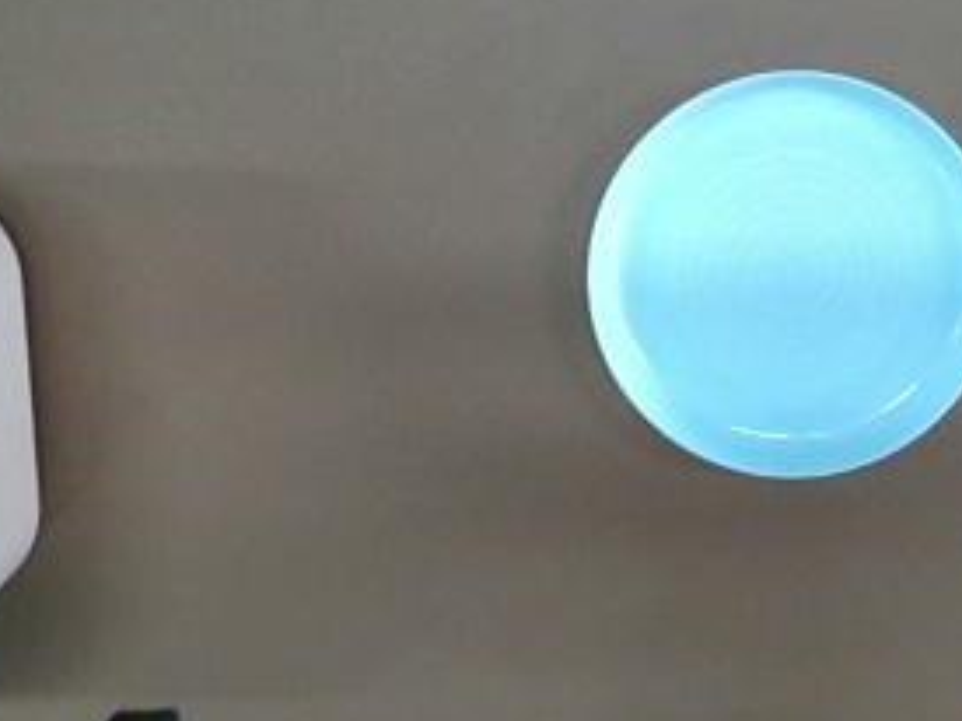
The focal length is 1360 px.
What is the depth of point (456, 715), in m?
0.66
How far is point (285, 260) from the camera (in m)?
0.62
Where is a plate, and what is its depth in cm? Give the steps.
Position in the image: (795, 239)
Edges: (795, 71), (795, 477)
Span in the image = 477 − 71 = 406 px
True span ≈ 18.4 cm
Depth = focal length × true span ÷ span in the image = 1360 × 18.4 ÷ 406 = 61.6 cm
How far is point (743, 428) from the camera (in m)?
0.63
